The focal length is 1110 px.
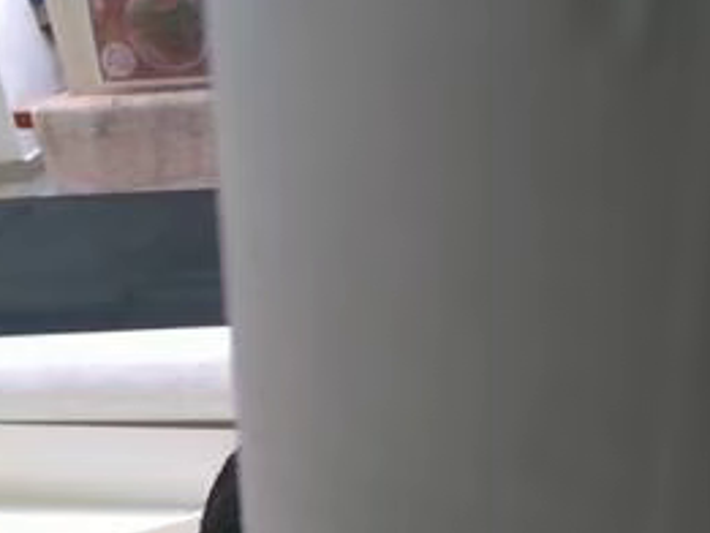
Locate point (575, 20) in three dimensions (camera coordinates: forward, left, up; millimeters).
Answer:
(46, -9, 10)

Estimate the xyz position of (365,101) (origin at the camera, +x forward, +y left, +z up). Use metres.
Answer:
(0.050, -0.001, 0.007)

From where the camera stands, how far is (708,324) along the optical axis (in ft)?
0.15

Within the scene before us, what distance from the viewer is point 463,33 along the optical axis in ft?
0.16

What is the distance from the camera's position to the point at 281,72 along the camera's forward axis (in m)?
0.05

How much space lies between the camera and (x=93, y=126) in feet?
3.49

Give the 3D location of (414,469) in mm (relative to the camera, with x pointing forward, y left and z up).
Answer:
(53, -3, -10)

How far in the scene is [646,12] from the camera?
0.04m

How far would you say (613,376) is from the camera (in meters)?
0.05

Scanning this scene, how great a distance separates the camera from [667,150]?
46mm

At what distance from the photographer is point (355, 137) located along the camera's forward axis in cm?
5.1

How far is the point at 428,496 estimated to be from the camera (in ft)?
0.17
